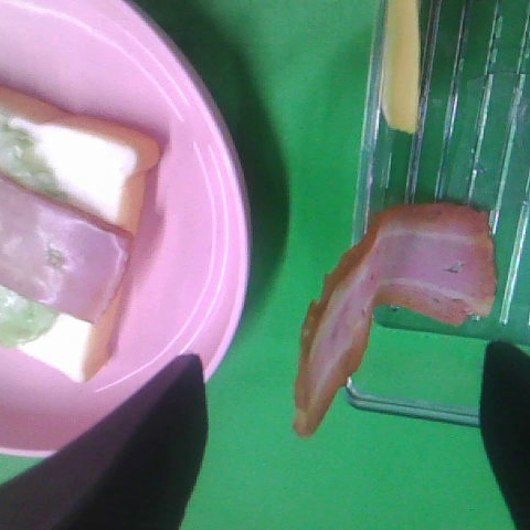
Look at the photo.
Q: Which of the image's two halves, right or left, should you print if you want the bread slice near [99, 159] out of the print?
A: right
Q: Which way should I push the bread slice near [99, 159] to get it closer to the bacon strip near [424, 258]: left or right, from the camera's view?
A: right
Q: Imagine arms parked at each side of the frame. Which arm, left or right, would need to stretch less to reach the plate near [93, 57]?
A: left
